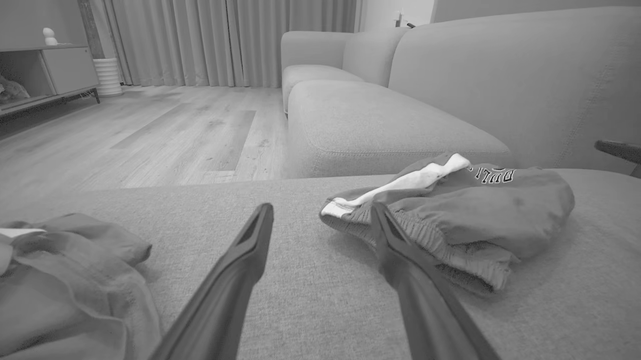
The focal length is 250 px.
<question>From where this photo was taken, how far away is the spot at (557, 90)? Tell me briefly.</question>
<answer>Depth: 0.56 m.</answer>
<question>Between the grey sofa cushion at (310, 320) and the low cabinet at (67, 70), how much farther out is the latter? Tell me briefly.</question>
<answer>Estimated 1.63 m.</answer>
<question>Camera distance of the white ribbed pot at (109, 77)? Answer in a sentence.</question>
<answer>Its depth is about 2.33 m.</answer>
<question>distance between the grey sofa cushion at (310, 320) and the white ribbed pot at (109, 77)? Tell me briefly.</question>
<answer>approx 3.26 m</answer>
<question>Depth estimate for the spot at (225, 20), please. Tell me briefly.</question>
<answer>Close to 2.87 m.</answer>
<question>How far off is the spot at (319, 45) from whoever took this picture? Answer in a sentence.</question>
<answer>It's about 2.48 m away.</answer>
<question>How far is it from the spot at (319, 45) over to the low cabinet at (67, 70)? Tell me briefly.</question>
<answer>Estimated: 2.15 m.</answer>
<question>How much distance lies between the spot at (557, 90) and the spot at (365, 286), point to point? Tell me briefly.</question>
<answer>Close to 0.73 m.</answer>
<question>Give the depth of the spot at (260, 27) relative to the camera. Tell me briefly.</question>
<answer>Looks like 2.98 m.</answer>
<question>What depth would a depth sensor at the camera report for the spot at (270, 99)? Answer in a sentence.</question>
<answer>That's 2.59 m.</answer>
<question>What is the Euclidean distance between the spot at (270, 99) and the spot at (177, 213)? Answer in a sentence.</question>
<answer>My estimate is 2.57 m.</answer>
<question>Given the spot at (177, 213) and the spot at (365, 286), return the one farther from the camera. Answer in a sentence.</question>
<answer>It would be the spot at (177, 213).</answer>
